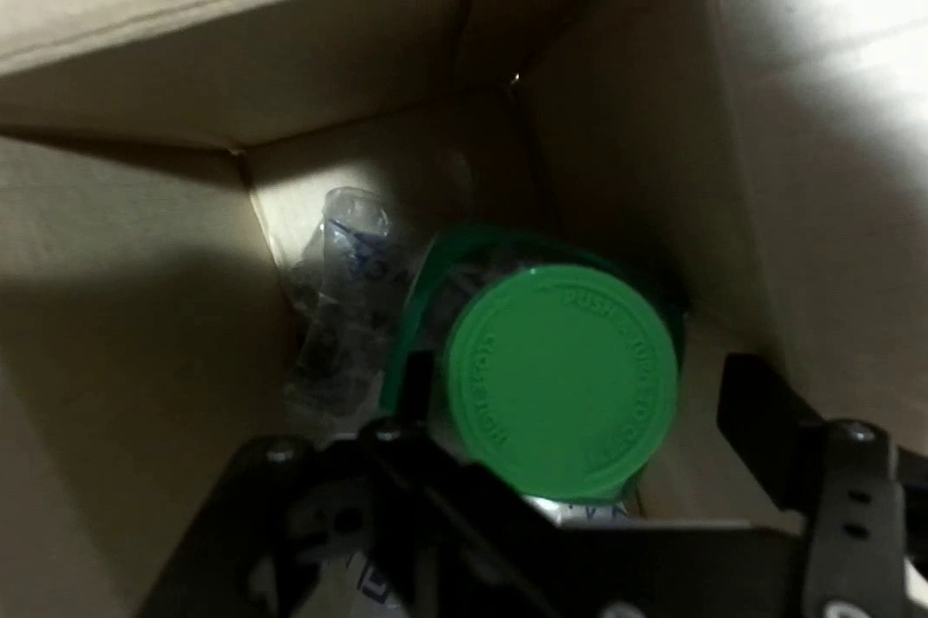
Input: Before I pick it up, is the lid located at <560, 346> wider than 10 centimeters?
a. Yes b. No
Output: b.
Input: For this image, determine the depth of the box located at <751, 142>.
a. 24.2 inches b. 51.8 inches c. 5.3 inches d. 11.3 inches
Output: c.
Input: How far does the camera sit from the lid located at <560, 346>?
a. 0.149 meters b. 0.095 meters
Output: a.
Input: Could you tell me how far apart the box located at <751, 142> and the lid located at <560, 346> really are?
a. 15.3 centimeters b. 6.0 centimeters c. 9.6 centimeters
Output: b.
